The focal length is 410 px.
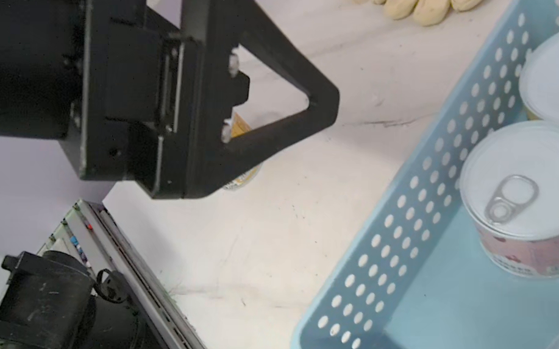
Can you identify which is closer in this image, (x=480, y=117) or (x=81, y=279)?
(x=480, y=117)

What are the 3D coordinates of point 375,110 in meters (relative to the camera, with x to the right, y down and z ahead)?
(0.099, -0.060, 0.422)

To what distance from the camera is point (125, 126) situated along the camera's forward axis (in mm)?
133

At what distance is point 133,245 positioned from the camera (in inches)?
21.26

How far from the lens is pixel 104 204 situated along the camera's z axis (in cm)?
64.1

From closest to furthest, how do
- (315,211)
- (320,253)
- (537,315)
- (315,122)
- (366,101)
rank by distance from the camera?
(315,122) < (537,315) < (320,253) < (315,211) < (366,101)

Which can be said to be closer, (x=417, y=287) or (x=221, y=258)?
(x=417, y=287)

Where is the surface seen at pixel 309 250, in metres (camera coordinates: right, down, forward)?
(0.029, 0.067, 0.378)

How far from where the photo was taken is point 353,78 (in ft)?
1.527

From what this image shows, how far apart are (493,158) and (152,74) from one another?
0.699ft

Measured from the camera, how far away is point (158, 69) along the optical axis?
0.446 ft

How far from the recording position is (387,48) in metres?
0.458

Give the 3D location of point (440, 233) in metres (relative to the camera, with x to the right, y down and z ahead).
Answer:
(0.123, 0.043, 0.307)

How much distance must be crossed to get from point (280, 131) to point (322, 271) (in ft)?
0.737

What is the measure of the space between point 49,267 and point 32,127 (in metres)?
0.266

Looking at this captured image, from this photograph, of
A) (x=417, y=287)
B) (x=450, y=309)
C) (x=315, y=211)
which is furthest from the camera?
(x=315, y=211)

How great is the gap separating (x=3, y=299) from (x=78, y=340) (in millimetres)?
76

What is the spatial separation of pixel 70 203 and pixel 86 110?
2.062ft

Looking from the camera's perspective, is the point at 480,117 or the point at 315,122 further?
the point at 480,117

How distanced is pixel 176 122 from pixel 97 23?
0.033m

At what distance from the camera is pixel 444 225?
306mm

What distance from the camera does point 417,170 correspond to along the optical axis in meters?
0.268

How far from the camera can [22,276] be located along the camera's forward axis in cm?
35.1
